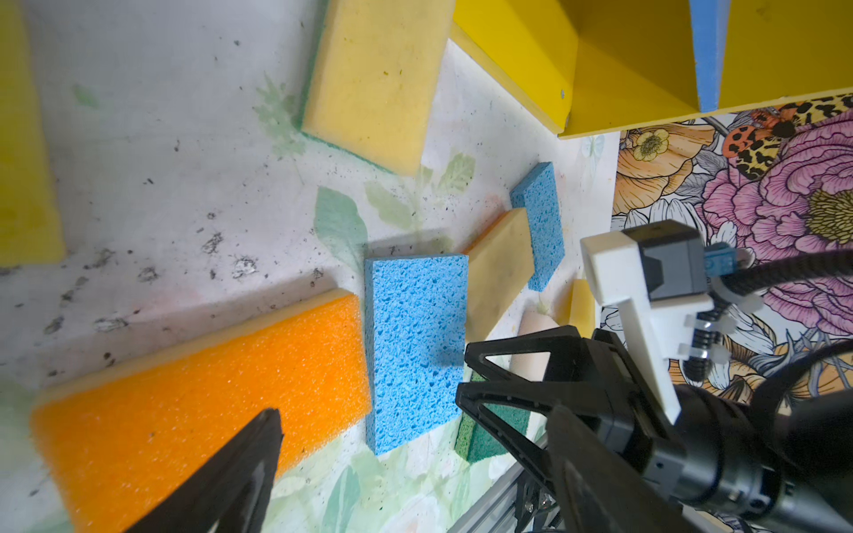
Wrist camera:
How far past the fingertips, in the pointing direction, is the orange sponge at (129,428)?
Something like 0.7 cm.
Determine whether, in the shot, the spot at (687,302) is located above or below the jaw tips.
The spot at (687,302) appears above the jaw tips in the shot.
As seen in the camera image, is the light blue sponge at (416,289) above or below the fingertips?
The light blue sponge at (416,289) appears above the fingertips in the camera image.
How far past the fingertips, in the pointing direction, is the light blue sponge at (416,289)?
Something like 10.4 cm.
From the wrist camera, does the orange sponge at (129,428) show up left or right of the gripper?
Left.
